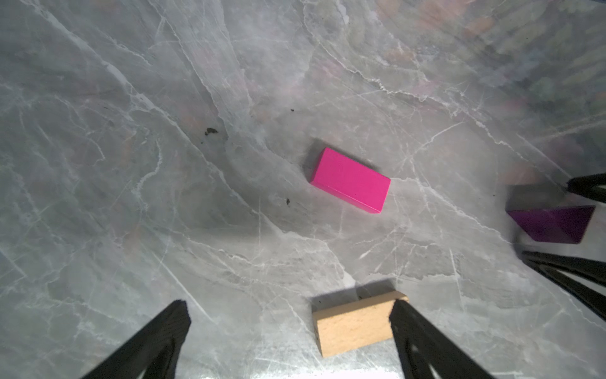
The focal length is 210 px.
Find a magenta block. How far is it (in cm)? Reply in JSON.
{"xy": [341, 177], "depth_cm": 16.8}
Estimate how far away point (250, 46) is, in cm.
18.8
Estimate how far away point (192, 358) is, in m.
0.150
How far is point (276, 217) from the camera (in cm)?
17.2
